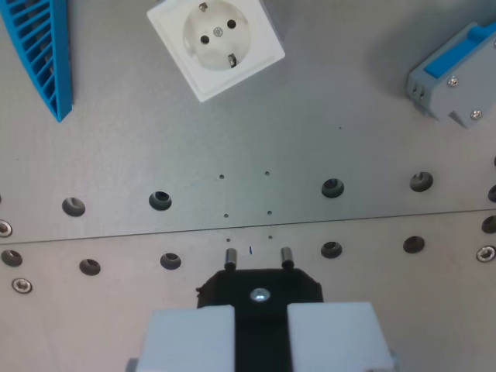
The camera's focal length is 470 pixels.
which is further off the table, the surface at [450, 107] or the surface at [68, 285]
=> The surface at [450, 107] is higher.
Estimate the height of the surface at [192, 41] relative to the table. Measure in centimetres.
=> Its height is 4 cm.
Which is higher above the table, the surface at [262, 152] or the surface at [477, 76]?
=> It's the surface at [477, 76].
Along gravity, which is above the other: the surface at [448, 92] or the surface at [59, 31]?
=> It's the surface at [448, 92].
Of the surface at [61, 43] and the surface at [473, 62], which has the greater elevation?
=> It's the surface at [473, 62].
